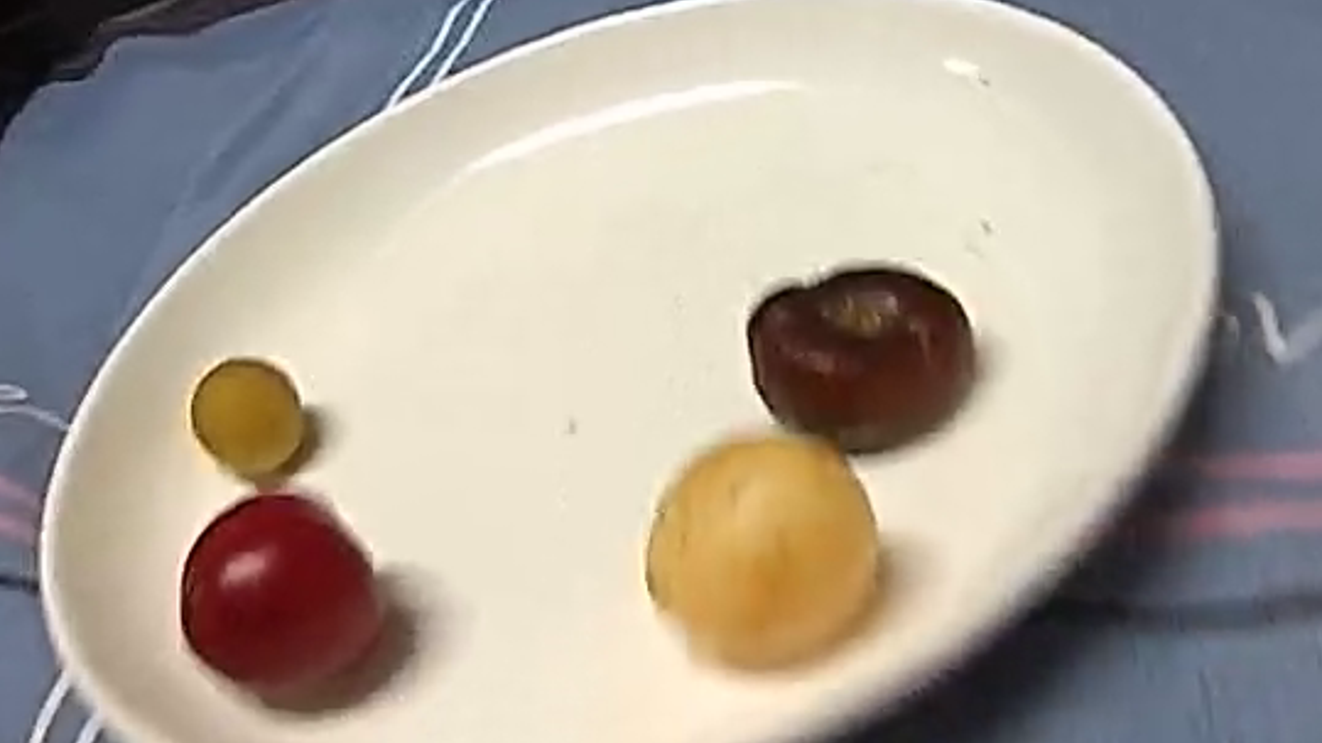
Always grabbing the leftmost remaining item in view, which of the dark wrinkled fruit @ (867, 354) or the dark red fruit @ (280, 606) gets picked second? the dark wrinkled fruit
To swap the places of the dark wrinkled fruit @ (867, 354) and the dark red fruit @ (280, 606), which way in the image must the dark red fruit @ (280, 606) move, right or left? right
